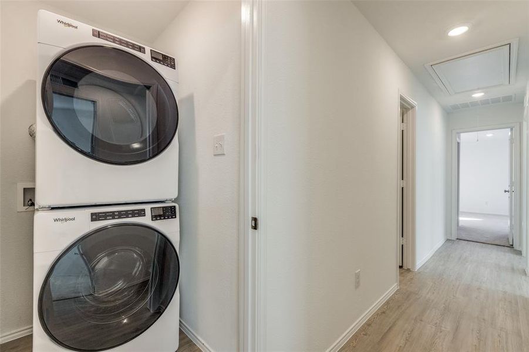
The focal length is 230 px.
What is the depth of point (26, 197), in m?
1.58
